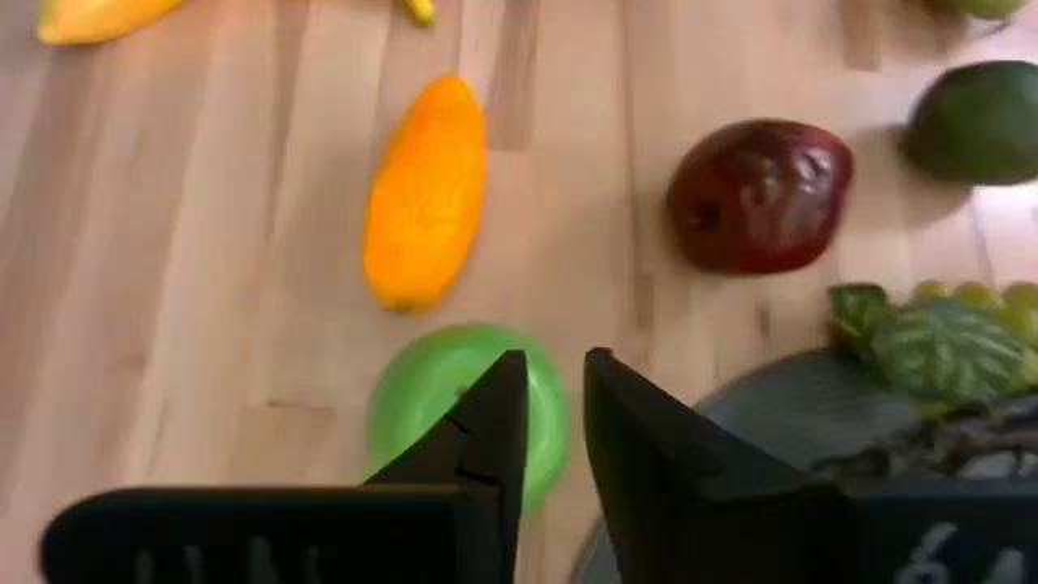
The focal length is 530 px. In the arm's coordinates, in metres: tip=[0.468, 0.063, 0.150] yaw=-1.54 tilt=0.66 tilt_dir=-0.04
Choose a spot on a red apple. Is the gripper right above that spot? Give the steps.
Red apple: at (763, 177)
Spot straight below the gripper: (521, 417)
Offset right in the image ≈ 0.099 m
Offset up in the image ≈ 0.095 m
Image right, in the arm's axes = (cos(yaw), sin(yaw)) = (cos(-1.54), sin(-1.54)) = (0.031, -1.000)
Image up, in the arm's axes = (-sin(yaw), cos(yaw)) = (1.000, 0.031)
Move = offset right × image right + offset up × image up = 0.099 × (0.031, -1.000) + 0.095 × (1.000, 0.031) = (0.098, -0.096) m
Goal = tip + move = (0.468, 0.063) + (0.098, -0.096) = (0.566, -0.033) m
Distance to move = √(0.098² + (-0.096)²) = 0.137 m
Lined up (within 0.02 m)? 0.137 ≥ 0.02, so no
